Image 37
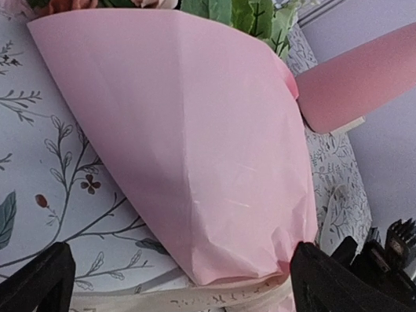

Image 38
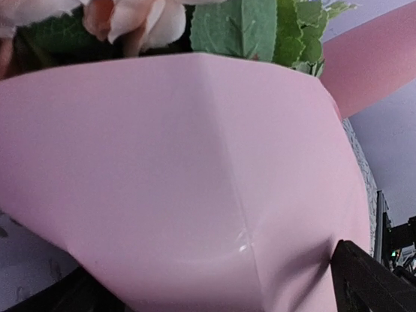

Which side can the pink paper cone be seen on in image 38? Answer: Right
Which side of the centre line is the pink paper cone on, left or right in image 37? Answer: Right
